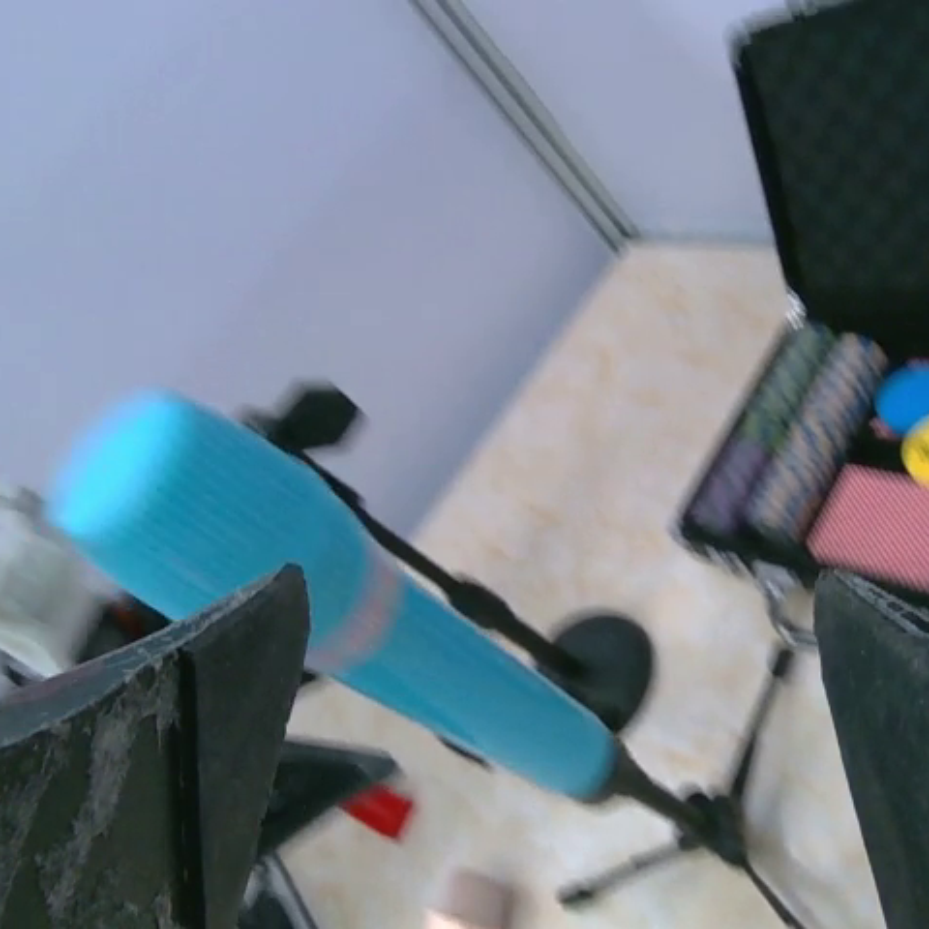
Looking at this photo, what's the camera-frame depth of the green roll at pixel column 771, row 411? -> approximately 23.7 in
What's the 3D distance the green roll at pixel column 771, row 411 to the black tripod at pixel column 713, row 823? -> approximately 11.2 in
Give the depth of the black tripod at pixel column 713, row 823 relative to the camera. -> approximately 17.9 in
